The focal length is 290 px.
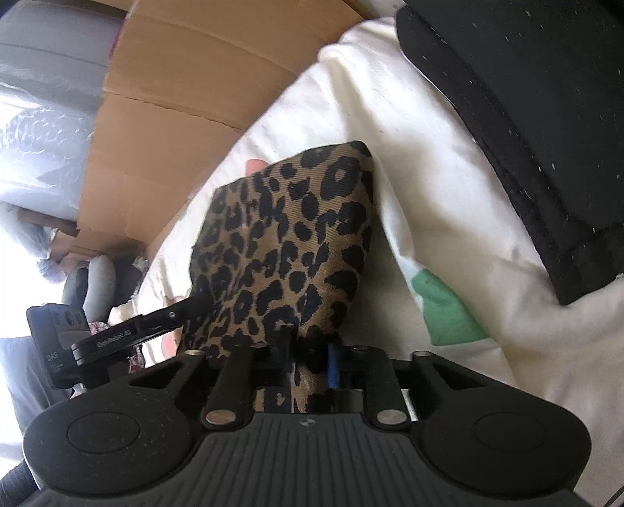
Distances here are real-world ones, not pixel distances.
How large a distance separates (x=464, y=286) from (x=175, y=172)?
452mm

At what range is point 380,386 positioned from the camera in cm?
7.1

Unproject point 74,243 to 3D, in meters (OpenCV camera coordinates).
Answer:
(-0.644, -0.062, 0.581)

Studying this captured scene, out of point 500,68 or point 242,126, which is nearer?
point 500,68

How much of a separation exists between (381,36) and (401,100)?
0.074 m

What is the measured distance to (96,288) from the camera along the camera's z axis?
585 millimetres

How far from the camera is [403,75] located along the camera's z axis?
14.8cm

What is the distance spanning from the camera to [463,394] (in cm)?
6.2

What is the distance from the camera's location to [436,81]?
0.434 ft

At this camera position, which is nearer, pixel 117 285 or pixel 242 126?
pixel 242 126

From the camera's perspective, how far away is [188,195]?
0.488 metres

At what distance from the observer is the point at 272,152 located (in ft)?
0.850

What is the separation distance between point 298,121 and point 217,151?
0.206m

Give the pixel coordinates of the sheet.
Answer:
(440,202)

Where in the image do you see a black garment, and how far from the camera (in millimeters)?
(526,113), 86 millimeters

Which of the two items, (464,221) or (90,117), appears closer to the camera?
(464,221)

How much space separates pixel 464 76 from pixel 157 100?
324 millimetres

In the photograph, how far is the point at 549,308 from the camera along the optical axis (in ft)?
0.313

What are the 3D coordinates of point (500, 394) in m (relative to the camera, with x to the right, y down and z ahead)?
(0.047, 0.033, 0.059)
